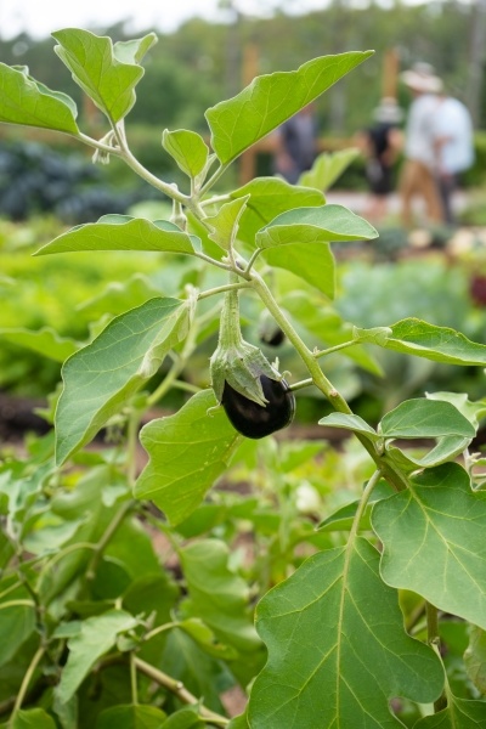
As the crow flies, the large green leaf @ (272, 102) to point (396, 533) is 0.36 metres.
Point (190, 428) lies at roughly 1.27 metres from the camera.
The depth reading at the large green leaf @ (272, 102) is 1.21 metres.
